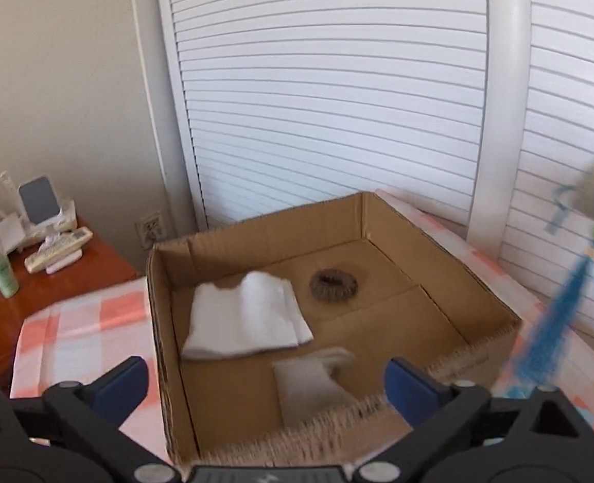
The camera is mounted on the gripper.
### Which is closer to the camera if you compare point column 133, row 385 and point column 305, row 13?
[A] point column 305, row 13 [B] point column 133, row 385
[B]

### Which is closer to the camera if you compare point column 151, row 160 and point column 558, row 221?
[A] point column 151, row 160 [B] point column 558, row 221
[B]

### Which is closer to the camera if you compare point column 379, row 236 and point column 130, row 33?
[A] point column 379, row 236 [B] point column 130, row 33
[A]

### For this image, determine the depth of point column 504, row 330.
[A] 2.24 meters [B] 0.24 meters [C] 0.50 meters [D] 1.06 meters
[B]

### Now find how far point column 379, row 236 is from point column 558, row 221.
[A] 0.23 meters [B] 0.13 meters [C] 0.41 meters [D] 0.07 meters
[A]

